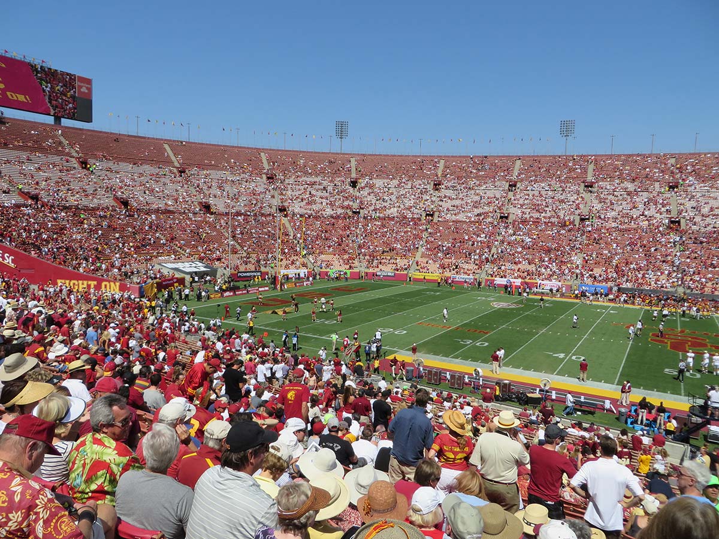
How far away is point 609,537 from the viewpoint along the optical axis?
5270mm

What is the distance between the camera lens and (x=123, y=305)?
27484mm

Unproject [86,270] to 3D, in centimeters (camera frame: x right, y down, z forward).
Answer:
(-2137, 7, 3816)

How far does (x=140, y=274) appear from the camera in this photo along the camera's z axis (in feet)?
133

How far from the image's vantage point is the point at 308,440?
7.27 meters

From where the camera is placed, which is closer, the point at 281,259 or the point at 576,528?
the point at 576,528

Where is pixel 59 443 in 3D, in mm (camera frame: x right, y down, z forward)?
(-2579, 1497, 4191)

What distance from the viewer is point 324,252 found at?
60.7m

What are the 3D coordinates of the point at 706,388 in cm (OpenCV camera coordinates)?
(1534, 525, 2153)

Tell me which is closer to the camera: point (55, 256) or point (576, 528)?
point (576, 528)

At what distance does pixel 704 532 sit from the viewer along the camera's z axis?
1960mm

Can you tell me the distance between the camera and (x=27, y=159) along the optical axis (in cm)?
5144

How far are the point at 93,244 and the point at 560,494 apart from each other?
1800 inches

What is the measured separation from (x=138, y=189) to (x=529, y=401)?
5274 cm

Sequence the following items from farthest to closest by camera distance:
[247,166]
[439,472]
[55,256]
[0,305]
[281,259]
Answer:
[247,166], [281,259], [55,256], [0,305], [439,472]

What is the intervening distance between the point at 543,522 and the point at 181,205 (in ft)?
195

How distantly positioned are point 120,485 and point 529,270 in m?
54.7

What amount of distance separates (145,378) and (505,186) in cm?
7038

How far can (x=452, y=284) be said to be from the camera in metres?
51.1

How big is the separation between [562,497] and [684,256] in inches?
2140

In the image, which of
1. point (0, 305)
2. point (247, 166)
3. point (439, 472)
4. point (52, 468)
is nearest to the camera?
point (52, 468)

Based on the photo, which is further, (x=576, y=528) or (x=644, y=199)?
(x=644, y=199)

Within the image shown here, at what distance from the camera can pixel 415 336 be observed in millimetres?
29266
